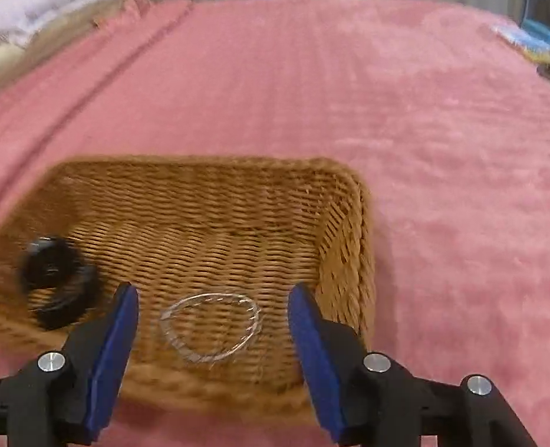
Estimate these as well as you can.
Could you check which is nearer to the camera, the spot at (509,286) or the spot at (396,114)?
Answer:
spot at (509,286)
How much farther from the viewer is the spot at (161,127) than the spot at (378,403), in centimeters?
Answer:
37.4
From the camera, how far is the spot at (361,108), in centimeters?
Answer:
44.6
i need the depth for the spot at (487,280)
Answer in centimeters.
Answer:
24.9
So how far away from us is the spot at (197,444) in this picture, in centimeters?
Answer:
18.2
